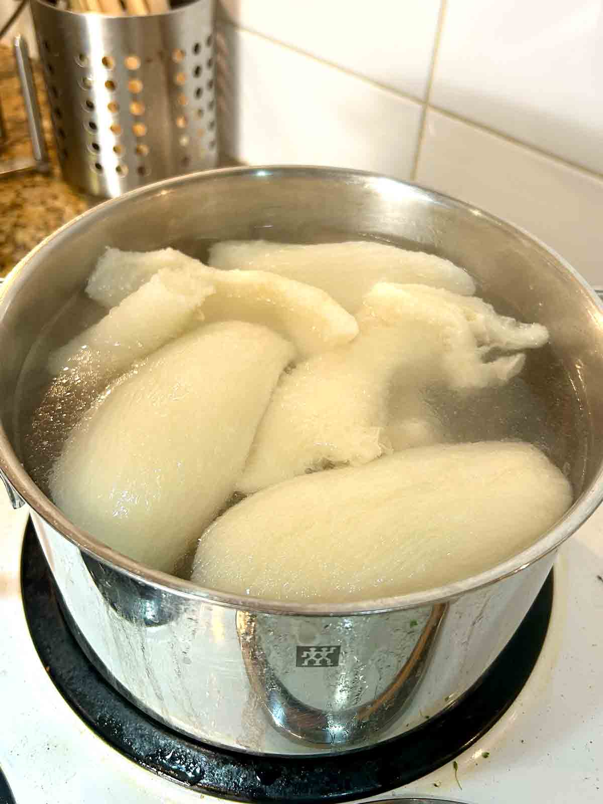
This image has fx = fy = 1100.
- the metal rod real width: 0.3 inches.
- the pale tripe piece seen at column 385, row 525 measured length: 5.9 inches.
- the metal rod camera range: 25.4 inches.
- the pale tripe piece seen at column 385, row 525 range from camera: 16.9 inches.
